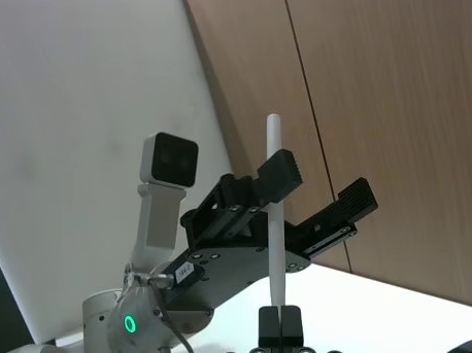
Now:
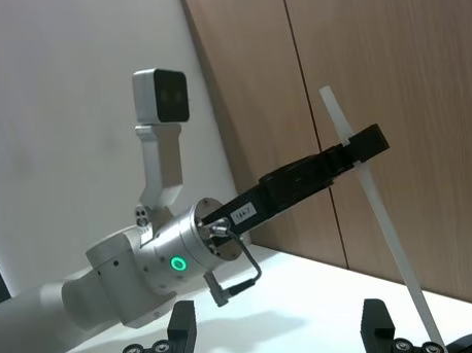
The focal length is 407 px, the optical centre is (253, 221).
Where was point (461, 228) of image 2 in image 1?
[464, 232]
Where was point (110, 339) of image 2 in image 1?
hidden
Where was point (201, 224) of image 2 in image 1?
moved
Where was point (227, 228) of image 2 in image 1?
moved
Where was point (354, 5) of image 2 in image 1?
[356, 10]
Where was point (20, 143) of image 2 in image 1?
[24, 148]
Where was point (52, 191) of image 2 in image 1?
[55, 196]
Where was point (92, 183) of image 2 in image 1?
[95, 187]
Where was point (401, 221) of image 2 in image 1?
[404, 225]
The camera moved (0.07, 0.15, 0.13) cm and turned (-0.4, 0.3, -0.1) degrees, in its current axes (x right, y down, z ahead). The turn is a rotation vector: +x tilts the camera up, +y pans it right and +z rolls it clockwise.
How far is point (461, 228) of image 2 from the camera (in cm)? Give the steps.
Same point in image 1: (464, 232)
Lens distortion: small
Corrected for the turn = (464, 232) rotated by (0.4, -0.3, 0.1) degrees = (461, 229)
Disparity in y = 229 − 228 = 1 px, too small to triangulate
Depth by eye ≈ 51.2 cm
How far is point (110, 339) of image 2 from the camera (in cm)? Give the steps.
Same point in image 1: hidden, so can't triangulate
Depth by eye ≈ 71.8 cm
